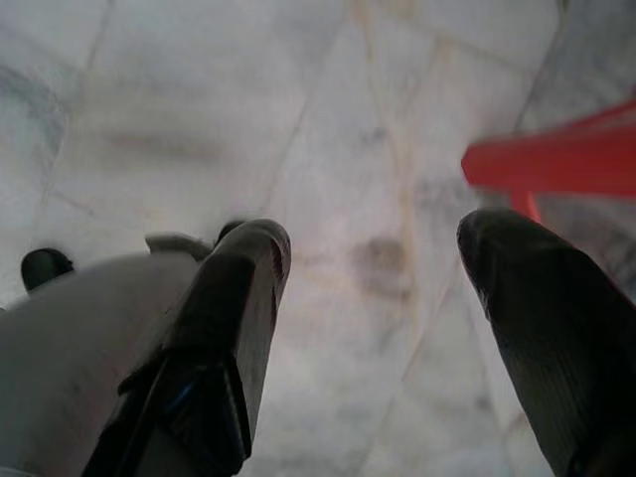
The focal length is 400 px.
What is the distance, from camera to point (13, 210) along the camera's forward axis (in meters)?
0.60

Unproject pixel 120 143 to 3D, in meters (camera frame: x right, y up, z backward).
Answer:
(-0.305, 0.136, -0.609)

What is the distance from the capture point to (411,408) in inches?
27.96

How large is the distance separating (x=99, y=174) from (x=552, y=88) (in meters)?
0.73

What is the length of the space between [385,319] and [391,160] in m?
0.27

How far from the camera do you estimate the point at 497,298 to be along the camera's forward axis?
83mm

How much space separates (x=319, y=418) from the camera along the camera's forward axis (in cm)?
69.4

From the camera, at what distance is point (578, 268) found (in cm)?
6.9

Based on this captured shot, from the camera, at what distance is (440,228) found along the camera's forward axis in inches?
26.51

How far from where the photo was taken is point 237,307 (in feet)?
0.21

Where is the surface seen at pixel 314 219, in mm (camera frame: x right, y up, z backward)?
(-11, 23, -651)

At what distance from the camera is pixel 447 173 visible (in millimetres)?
661

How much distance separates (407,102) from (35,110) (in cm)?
56.6

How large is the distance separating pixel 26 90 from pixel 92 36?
0.419ft

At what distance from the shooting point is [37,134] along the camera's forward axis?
59.8cm

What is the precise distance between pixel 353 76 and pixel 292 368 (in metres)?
0.48

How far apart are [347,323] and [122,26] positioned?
0.58 m

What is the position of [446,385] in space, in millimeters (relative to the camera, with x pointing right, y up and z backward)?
(220, -268, -710)
